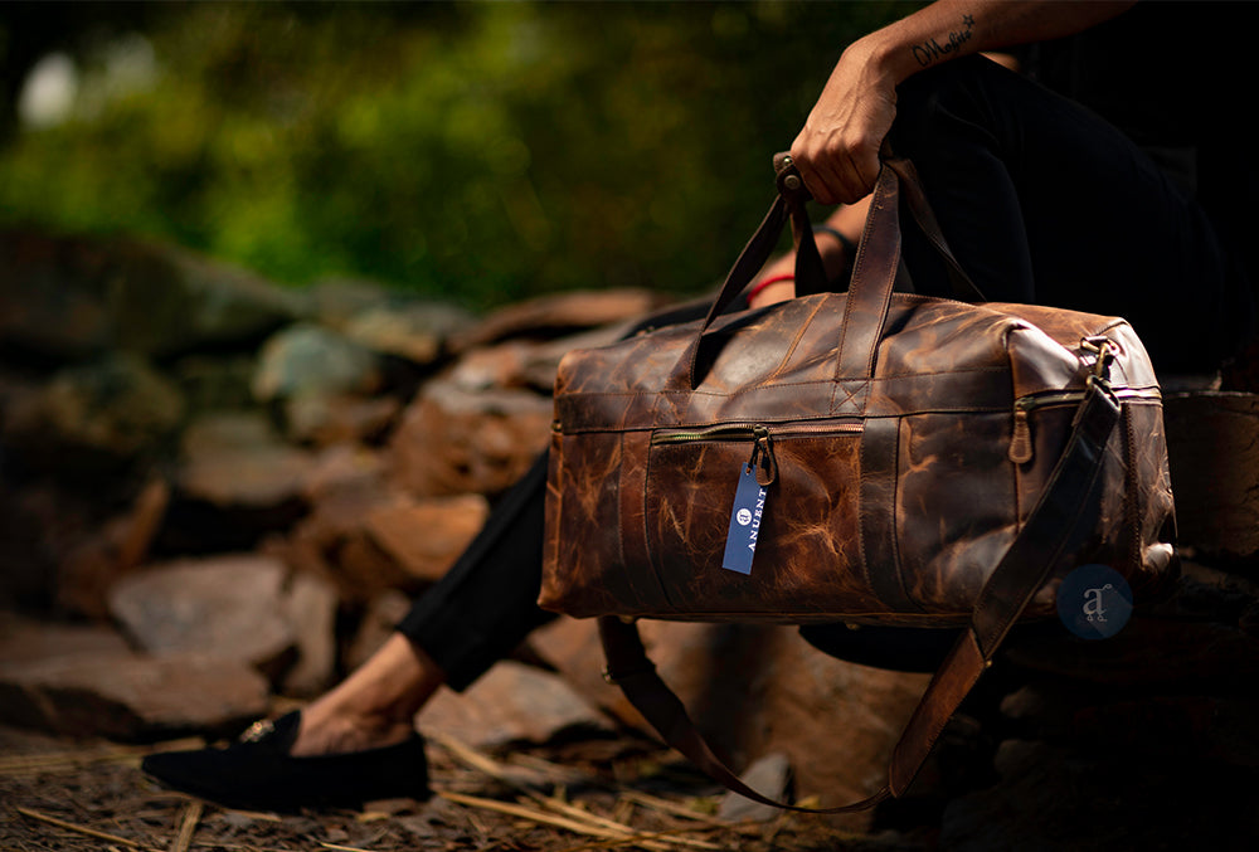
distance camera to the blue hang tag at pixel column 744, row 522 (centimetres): 100
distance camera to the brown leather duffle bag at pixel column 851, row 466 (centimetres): 96
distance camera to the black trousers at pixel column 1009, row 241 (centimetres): 106
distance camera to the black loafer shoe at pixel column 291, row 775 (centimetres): 132
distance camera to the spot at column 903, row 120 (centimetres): 106
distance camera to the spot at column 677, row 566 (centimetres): 104
